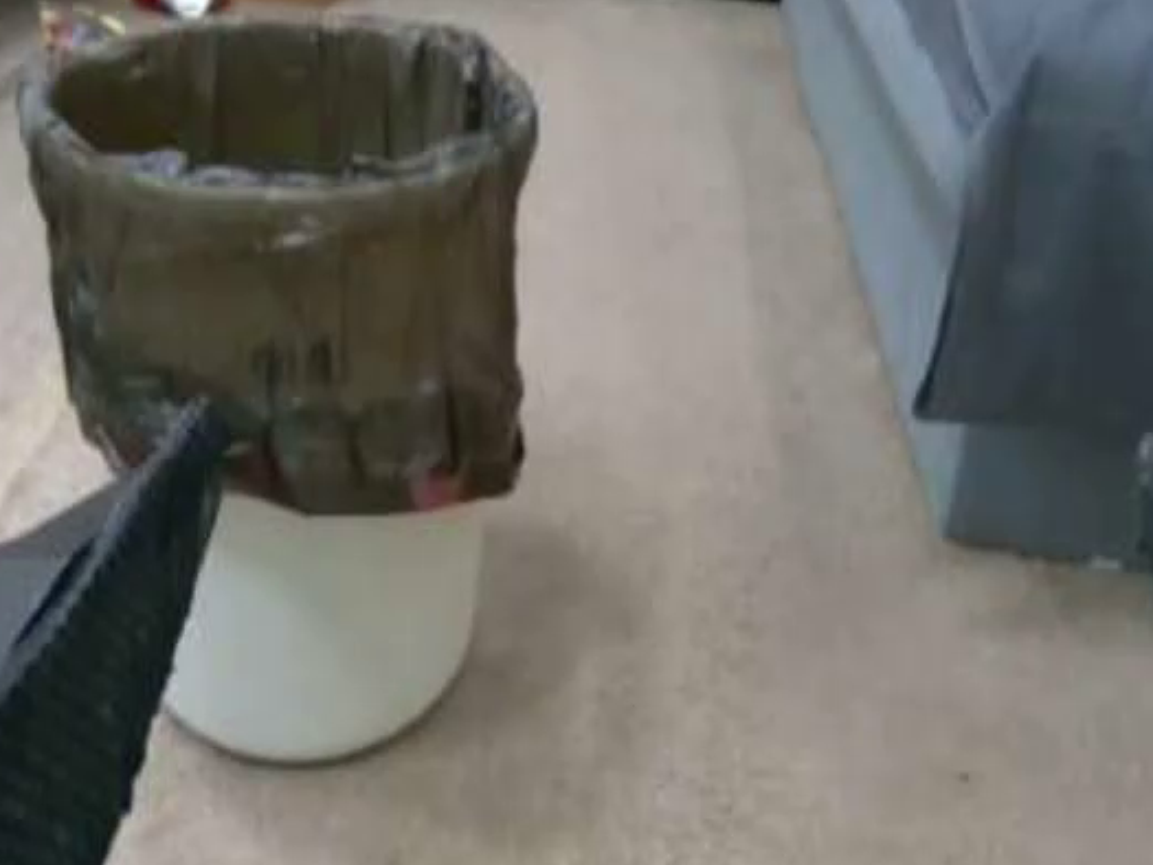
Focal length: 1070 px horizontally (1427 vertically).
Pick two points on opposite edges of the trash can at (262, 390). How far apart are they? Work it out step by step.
Physical size ≈ 21.2 cm
Opposite edges: (81, 423), (516, 345)
Apparent size = sqrt((516 - 81)^2 + (423 - 345)^2) = 442 px
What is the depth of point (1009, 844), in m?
0.584
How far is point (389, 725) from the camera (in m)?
0.588
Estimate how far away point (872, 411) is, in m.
0.925
